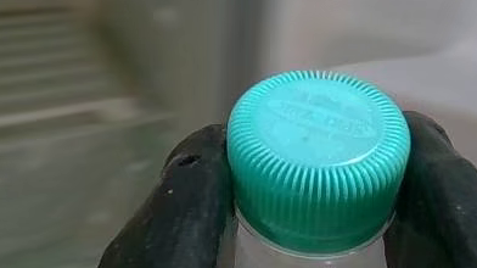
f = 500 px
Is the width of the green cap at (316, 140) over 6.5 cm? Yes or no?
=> no
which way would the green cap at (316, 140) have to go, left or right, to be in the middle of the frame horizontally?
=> left
